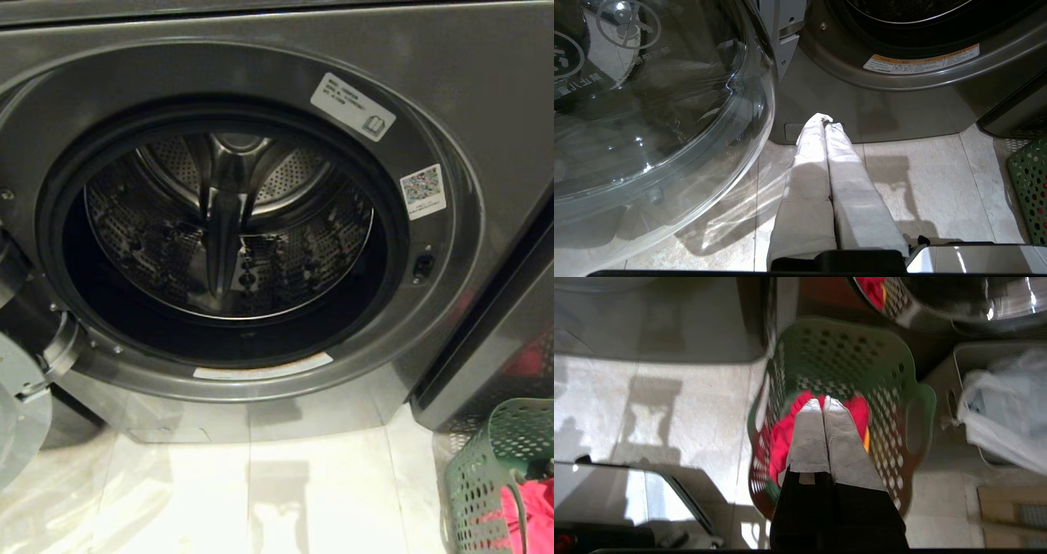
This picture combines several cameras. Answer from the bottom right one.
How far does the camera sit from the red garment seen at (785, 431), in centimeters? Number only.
55.2
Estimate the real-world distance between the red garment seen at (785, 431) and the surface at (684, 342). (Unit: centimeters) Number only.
35.6
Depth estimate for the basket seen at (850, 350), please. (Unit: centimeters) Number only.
55.5
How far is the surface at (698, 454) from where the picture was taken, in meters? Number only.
0.674
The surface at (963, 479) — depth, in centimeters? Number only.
73.5
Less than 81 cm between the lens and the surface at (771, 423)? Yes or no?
yes
